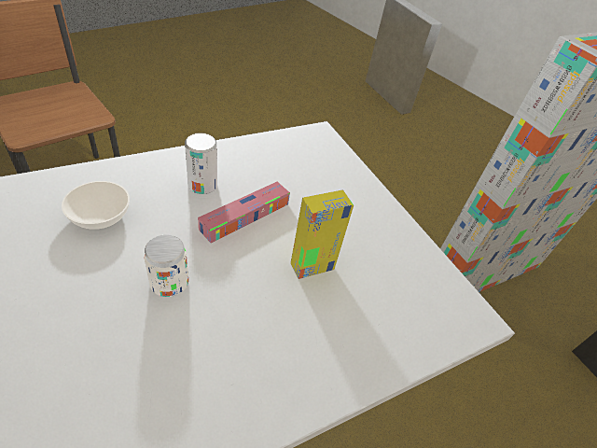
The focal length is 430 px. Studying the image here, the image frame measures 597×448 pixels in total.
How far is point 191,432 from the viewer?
61.2cm

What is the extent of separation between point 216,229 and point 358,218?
32.2 centimetres

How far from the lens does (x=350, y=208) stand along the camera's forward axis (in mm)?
728

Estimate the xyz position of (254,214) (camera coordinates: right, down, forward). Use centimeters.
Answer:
(-9.3, -2.1, 89.9)

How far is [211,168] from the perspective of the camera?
91.0 cm

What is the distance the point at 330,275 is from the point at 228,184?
33.3cm

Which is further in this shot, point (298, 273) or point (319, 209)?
point (298, 273)

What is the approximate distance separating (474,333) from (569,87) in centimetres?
84.9

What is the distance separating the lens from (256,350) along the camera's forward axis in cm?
71.2

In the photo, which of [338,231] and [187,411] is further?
[338,231]

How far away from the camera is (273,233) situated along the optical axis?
0.900 m

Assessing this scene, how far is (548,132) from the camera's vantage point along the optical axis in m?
1.297

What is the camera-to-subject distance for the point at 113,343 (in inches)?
27.11

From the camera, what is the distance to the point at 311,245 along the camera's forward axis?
75.9cm

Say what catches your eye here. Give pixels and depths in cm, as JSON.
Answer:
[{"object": "bowl", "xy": [96, 204], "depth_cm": 88.6}, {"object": "jar", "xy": [166, 265], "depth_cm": 69.7}, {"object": "box", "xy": [242, 212], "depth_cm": 87.9}]

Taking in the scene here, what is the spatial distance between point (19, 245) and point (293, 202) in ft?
1.801

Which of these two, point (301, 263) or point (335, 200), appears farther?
point (301, 263)

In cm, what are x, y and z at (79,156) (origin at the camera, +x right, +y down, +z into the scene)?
(-123.6, -38.2, 240.9)
